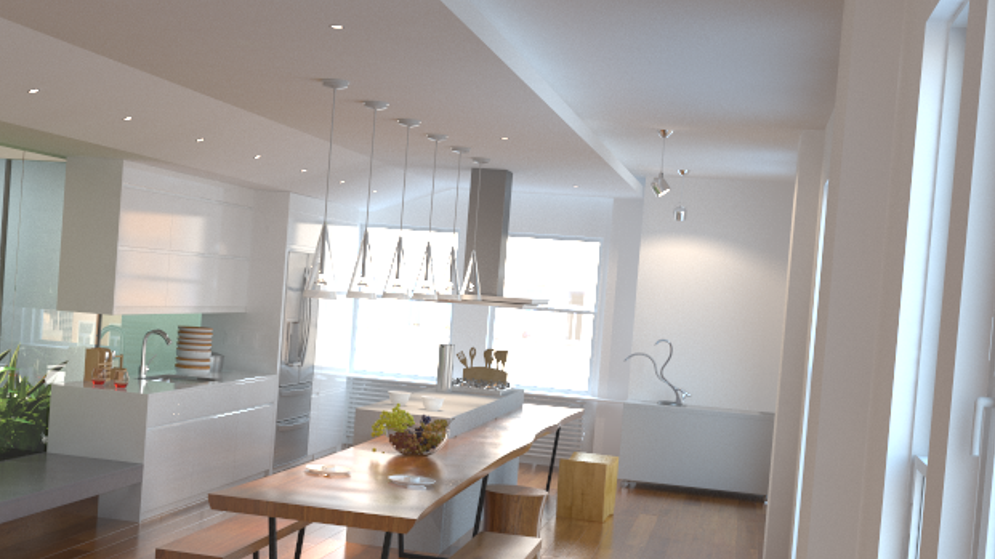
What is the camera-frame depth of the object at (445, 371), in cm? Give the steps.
Opposite edges: (446, 343), (443, 392)
Physical size across the view ≈ 36.2 cm
Size in pixels = √((446 − 443)² + (392 − 343)²) = 49 px
Focal length ≈ 1420 px
Depth = focal length × physical size ÷ size in pixels = 1420 × 36.2 ÷ 49 = 1049.1 cm
